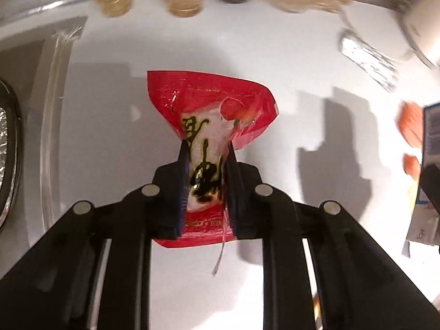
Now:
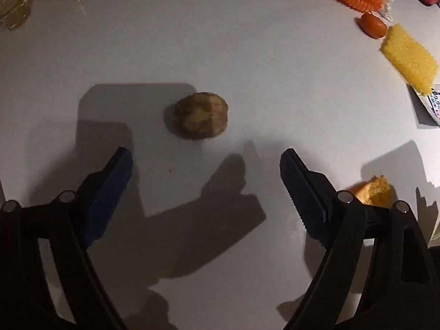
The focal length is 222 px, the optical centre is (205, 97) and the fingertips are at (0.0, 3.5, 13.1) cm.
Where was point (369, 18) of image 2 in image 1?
[413, 160]
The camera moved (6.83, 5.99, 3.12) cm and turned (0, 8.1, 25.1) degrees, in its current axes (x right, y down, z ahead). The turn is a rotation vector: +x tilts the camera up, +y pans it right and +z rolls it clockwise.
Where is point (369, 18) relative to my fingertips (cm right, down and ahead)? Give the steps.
Match in image 1: (413, 160)
Lens distortion: too large to triangulate
Estimated depth ≈ 20.1 cm
Right of the camera ≈ 19.7 cm
Down from the camera ≈ -9.5 cm
From the fingertips = (right, down, depth) − fingertips = (19.7, -9.5, 20.1) − (0.0, 3.5, 13.1) = (19.7, -13.0, 7.0) cm
Is that point where the fingertips would close? no
